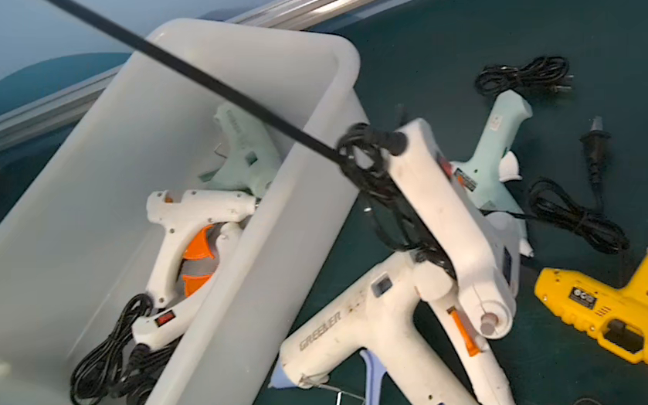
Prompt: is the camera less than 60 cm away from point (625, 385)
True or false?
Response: true

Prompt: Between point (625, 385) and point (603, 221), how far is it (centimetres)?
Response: about 11.8 cm

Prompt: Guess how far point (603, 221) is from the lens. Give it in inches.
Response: about 15.3 in

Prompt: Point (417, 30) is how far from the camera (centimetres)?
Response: about 61.7 cm

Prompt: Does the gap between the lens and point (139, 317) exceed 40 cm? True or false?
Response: true

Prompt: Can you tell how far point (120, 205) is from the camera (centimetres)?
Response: about 65.1 cm

